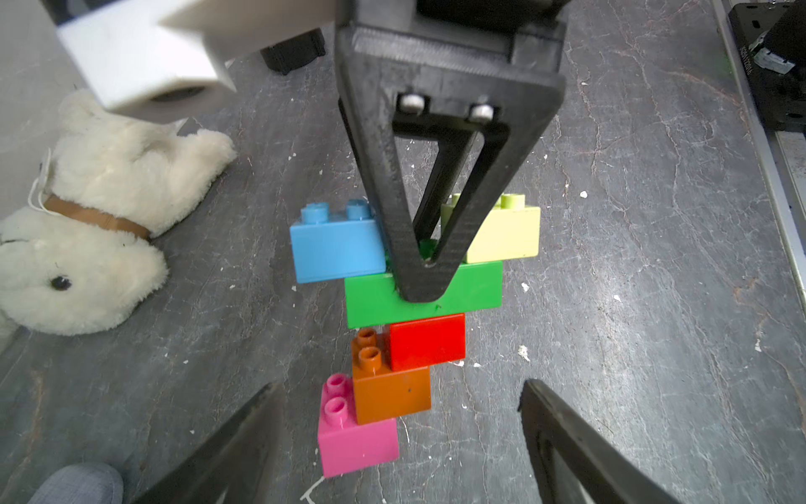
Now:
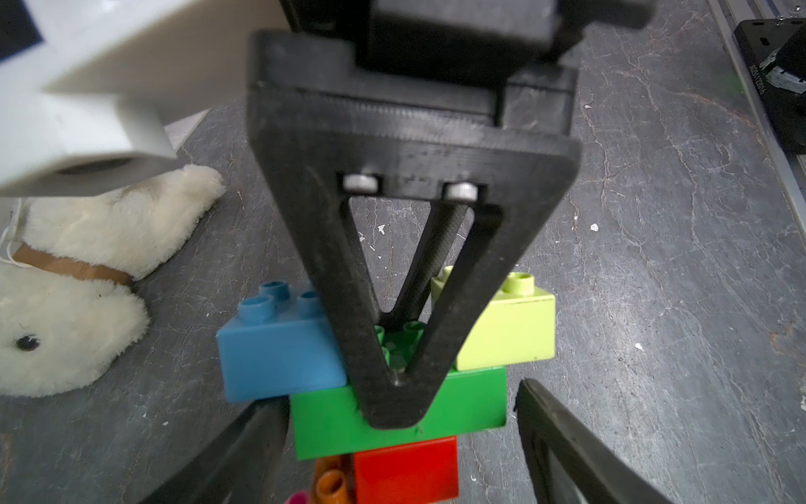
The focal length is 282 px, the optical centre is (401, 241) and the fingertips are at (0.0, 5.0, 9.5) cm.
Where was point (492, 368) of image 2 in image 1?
[492, 262]
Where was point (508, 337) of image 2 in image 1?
[504, 239]
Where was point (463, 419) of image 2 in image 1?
[469, 303]
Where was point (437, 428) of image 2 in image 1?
[452, 306]
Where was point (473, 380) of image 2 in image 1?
[478, 271]
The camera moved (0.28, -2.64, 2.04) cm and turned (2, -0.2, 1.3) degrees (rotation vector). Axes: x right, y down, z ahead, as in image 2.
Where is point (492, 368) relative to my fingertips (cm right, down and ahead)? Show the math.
Match in image 1: (492, 262)
Lens distortion: small
Corrected for the turn = (492, 262) rotated by (-2, 0.2, -1.3) degrees = (494, 270)
Shift in y = 270 − 368 = -98 px
Pixels from centre = 270 − 241 = 29 px
Depth = (focal length × move down − pixels from centre × move ahead) ÷ shift = (282 × (-2.64) − 29 × 2.04) ÷ (-98) = (-744.48 − 59.16) ÷ (-98) = -803.64 ÷ (-98) = 8.2 cm
Right of the camera ≈ 2.6 cm
Down from the camera ≈ 3.5 cm
From the fingertips = (right, down, depth) − fingertips = (2.6, 3.5, 8.2) − (0.0, 5.0, 9.5) = (2.6, -1.5, -1.3) cm
Between the fingers? no
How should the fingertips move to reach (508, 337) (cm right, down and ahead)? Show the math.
Match in image 1: (504, 239)
Lens distortion: small
Corrected for the turn = (504, 239) rotated by (-2, 0.2, -1.3) degrees = (505, 246)
Shift in y = 246 − 337 = -91 px
Pixels from centre = 246 − 241 = 5 px
Depth = (focal length × move down − pixels from centre × move ahead) ÷ shift = (282 × (-2.64) − 5 × 2.04) ÷ (-91) = (-744.48 − 10.2) ÷ (-91) = -754.68 ÷ (-91) = 8.3 cm
Right of the camera ≈ 3.1 cm
Down from the camera ≈ 2.6 cm
From the fingertips = (right, down, depth) − fingertips = (3.1, 2.6, 8.3) − (0.0, 5.0, 9.5) = (3.1, -2.4, -1.2) cm
Between the fingers? no
